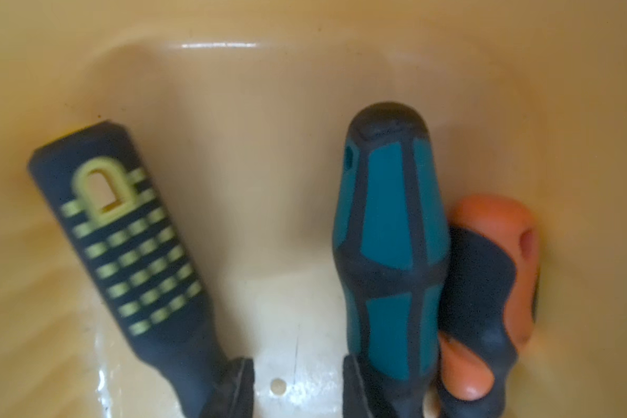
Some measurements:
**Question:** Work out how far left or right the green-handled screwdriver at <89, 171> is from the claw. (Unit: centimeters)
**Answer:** Looks like 5.6 cm left.

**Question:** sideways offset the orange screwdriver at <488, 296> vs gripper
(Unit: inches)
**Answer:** It's 1.8 in right.

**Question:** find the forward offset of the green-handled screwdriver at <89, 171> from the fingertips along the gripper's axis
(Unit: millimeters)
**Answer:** About 20 mm.

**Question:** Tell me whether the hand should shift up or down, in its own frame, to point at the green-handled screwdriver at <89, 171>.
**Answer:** You'd move up.

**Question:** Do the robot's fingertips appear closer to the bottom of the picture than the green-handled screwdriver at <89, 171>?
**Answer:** Yes.

